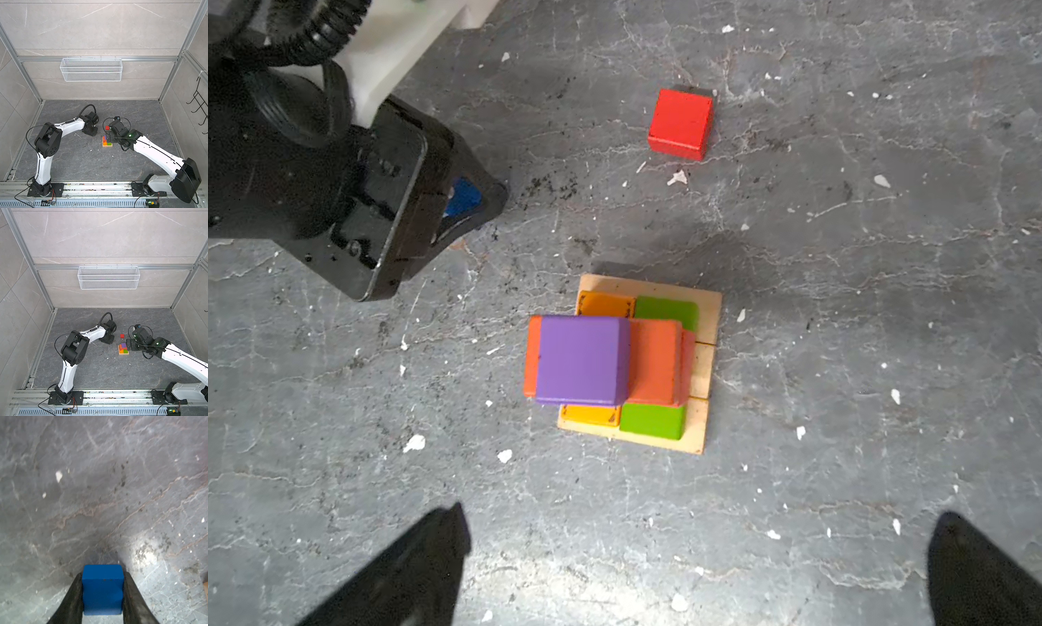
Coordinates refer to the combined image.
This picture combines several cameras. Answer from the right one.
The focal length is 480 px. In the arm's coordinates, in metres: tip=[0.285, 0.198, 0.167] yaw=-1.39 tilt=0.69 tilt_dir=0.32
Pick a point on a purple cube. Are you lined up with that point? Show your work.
Purple cube: at (580, 359)
Going straight down, the gripper lands at: (724, 432)
Error right in the picture ≈ -0.046 m
Error up in the picture ≈ 0.033 m
Picture right, in the arm's axes = (cos(yaw), sin(yaw)) = (cos(-1.39), sin(-1.39)) = (0.180, -0.984)
Picture up, in the arm's axes = (-sin(yaw), cos(yaw)) = (0.984, 0.180)
Move = error right * picture right + error up * picture up = -0.046 * (0.180, -0.984) + 0.033 * (0.984, 0.180) = (0.024, 0.051) m
Target = tip + move = (0.285, 0.198) + (0.024, 0.051) = (0.309, 0.249) m
Length of the move = sqrt(0.024^2 + 0.051^2) = 0.056 m
Lined up (within 0.02 m)? 0.056 >= 0.02, so no
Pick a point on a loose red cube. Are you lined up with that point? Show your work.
Loose red cube: at (680, 122)
Going straight down, the gripper lands at: (724, 432)
Error right in the picture ≈ -0.020 m
Error up in the picture ≈ 0.151 m
Picture right, in the arm's axes = (cos(yaw), sin(yaw)) = (cos(-1.39), sin(-1.39)) = (0.180, -0.984)
Picture up, in the arm's axes = (-sin(yaw), cos(yaw)) = (0.984, 0.180)
Move = error right * picture right + error up * picture up = -0.020 * (0.180, -0.984) + 0.151 * (0.984, 0.180) = (0.145, 0.047) m
Target = tip + move = (0.285, 0.198) + (0.145, 0.047) = (0.430, 0.245) m
Length of the move = sqrt(0.145^2 + 0.047^2) = 0.152 m
Lined up (within 0.02 m)? 0.152 >= 0.02, so no
